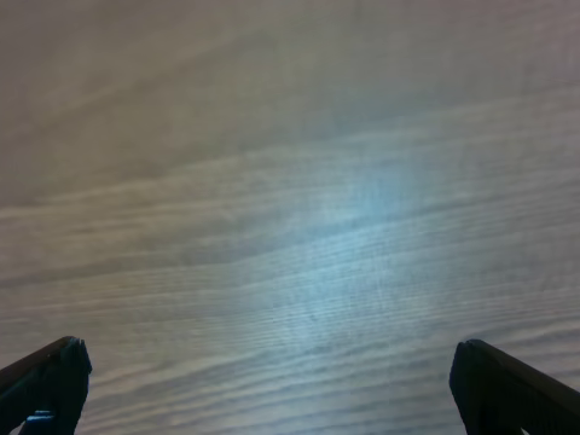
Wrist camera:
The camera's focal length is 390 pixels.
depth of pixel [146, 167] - 35.6 cm
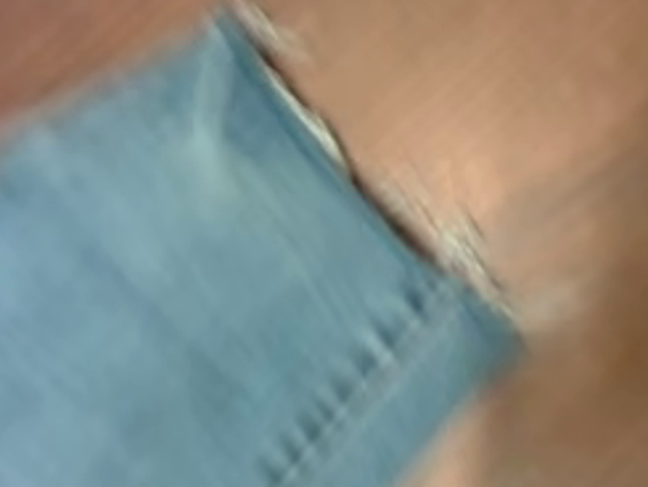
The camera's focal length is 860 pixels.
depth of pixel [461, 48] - 22.6 cm
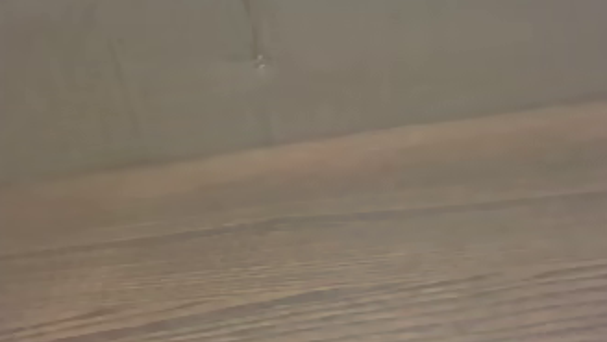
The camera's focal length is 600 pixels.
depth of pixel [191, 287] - 44.4 cm
